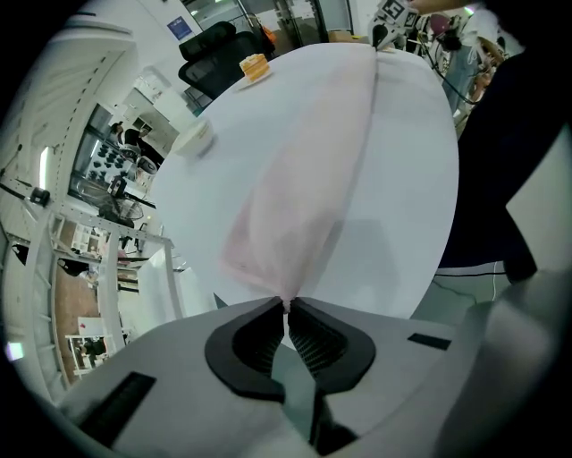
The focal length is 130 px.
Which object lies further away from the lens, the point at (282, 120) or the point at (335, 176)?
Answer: point at (282, 120)
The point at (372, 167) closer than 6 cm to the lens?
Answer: No
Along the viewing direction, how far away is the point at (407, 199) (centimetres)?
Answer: 10.5
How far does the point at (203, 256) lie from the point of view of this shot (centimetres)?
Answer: 15.9
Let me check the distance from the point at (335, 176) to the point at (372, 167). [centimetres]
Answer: 4.3
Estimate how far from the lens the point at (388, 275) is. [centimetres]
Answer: 9.6
